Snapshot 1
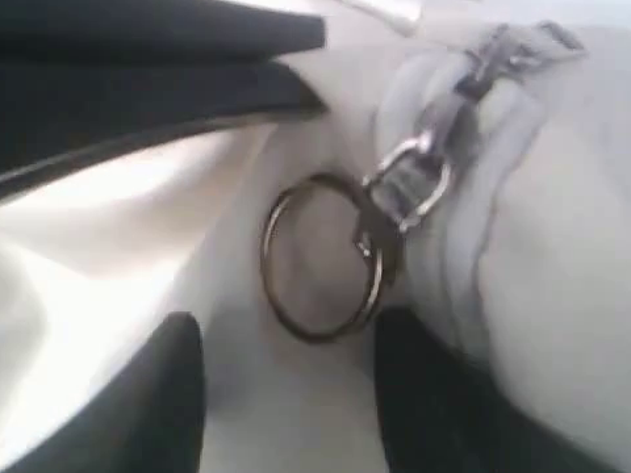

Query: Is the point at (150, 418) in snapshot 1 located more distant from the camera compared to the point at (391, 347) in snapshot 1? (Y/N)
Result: N
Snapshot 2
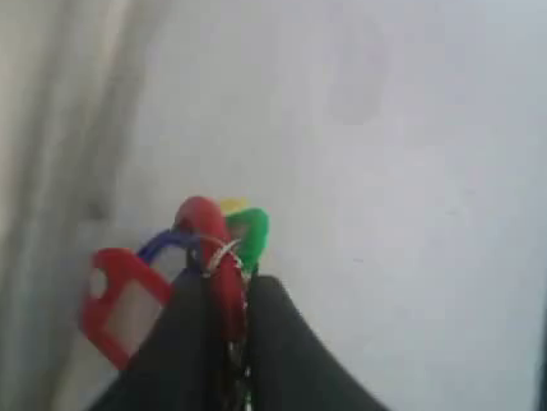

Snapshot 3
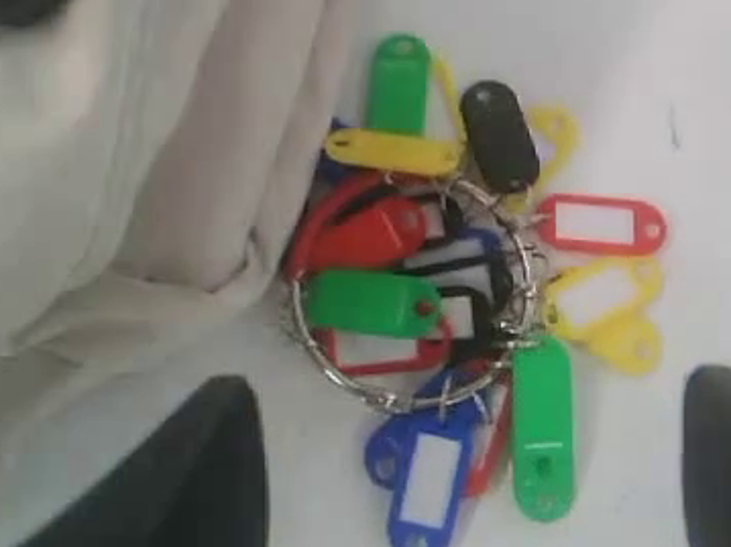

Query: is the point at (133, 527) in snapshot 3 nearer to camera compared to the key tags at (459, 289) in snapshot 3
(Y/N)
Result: Y
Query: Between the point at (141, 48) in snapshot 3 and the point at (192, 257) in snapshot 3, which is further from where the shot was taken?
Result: The point at (192, 257) in snapshot 3 lies farther out.
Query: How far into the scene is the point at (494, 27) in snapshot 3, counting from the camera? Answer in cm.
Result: It's 38.0 centimeters away.
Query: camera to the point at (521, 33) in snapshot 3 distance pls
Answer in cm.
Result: Its depth is about 37.9 centimeters.
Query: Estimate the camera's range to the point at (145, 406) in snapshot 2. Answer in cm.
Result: Somewhere near 7.7 centimeters.
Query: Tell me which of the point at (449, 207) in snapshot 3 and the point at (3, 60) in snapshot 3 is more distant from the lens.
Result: It's the point at (449, 207) in snapshot 3.
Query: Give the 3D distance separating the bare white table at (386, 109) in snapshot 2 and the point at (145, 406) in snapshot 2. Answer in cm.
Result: Just about 24.4 centimeters.
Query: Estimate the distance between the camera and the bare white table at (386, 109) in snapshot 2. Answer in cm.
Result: The depth is 30.0 centimeters.
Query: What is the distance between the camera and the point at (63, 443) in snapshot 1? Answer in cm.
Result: About 7.8 centimeters from the camera.
